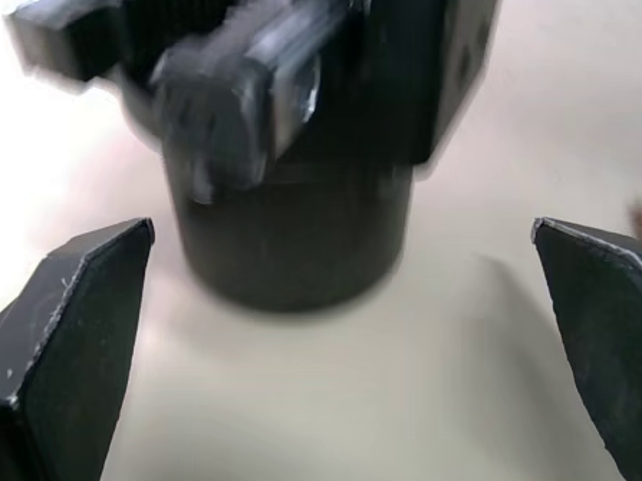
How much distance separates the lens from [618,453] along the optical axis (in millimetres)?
77

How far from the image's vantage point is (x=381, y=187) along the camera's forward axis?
0.09 metres

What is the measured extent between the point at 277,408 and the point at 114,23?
6.4 centimetres

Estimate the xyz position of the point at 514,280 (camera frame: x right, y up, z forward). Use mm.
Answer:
(38, -8, 114)

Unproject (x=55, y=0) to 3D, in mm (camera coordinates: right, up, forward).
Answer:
(-30, 27, 61)

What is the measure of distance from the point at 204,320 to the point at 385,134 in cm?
5.4

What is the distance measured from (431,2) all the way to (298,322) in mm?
65

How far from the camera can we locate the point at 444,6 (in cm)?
6.0

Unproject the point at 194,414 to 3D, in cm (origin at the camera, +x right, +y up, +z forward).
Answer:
(-2.1, -2.8, 9.3)

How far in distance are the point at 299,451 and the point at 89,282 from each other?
42mm

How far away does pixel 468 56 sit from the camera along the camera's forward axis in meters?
0.07

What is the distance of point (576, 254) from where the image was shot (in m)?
0.09

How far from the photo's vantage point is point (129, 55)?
0.07 meters

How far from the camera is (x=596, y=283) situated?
0.271ft

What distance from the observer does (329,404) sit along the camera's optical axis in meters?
0.10

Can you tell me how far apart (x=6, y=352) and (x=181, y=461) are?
0.116 ft

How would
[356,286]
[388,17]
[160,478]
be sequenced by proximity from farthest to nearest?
[356,286], [160,478], [388,17]

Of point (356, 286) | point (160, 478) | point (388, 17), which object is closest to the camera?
point (388, 17)

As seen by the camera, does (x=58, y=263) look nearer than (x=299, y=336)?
Yes

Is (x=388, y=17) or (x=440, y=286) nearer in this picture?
(x=388, y=17)

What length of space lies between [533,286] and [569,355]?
2.4cm

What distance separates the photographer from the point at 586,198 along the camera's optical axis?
0.425 ft
